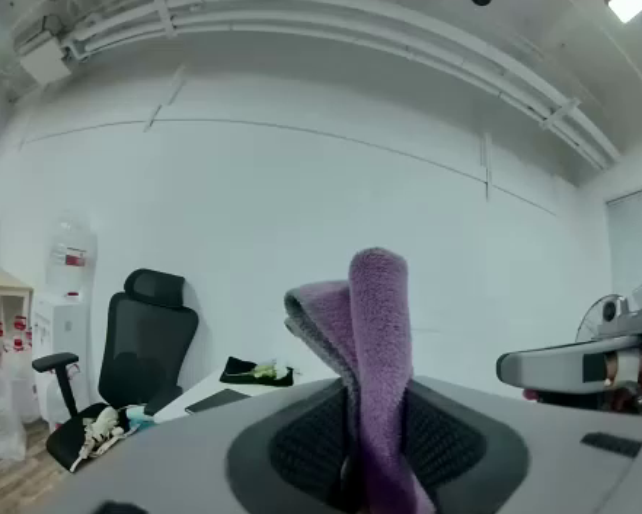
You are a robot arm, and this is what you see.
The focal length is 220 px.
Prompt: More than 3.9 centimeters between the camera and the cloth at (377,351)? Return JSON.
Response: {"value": true}

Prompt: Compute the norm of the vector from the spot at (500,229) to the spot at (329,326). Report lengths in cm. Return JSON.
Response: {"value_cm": 169.3}

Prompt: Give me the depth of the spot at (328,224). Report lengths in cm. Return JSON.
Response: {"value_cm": 121.6}

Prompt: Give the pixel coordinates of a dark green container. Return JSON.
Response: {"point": null}

